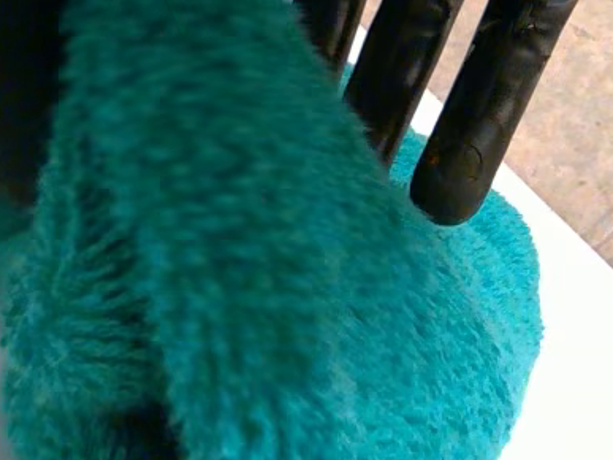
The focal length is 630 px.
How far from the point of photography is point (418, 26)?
12.3 centimetres

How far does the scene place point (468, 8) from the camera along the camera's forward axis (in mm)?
706

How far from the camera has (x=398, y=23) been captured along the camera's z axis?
0.406 feet

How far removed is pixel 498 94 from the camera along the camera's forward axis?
11.6cm

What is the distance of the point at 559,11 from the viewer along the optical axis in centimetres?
11.2

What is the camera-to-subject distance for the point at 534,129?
2.149 ft
